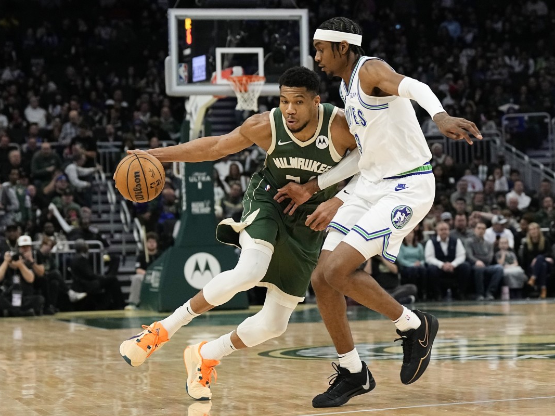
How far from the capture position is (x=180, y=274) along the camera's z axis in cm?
1235

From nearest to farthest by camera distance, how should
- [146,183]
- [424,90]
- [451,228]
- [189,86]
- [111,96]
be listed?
[424,90] → [146,183] → [189,86] → [451,228] → [111,96]

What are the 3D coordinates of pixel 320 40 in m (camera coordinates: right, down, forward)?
(0.23, -0.92, 5.00)

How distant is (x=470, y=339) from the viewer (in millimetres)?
8245

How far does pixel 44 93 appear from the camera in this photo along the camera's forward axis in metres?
18.6

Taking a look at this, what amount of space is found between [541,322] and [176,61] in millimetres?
5617

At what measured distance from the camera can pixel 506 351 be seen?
280 inches

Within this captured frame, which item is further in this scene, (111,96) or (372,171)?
(111,96)

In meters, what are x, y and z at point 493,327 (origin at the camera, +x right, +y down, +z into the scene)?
(2.24, 1.24, 9.46)

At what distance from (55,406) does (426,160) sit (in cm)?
238

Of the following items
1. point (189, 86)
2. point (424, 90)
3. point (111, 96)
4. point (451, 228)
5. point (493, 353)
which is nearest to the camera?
point (424, 90)

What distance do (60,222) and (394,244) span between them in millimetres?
10563

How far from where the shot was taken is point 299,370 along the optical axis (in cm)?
619

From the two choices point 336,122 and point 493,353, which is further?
point 493,353

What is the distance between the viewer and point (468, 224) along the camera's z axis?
50.6 ft

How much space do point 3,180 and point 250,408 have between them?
39.3 feet

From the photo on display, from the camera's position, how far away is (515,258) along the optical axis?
1469 centimetres

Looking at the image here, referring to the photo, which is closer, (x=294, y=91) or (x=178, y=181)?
(x=294, y=91)

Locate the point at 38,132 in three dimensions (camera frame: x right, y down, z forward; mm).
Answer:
(-4492, -1424, 17078)

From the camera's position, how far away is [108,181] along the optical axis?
55.1 feet

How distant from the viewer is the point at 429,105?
14.4ft

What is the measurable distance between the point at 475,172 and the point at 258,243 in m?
13.3

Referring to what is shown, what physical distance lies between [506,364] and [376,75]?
2.57 meters
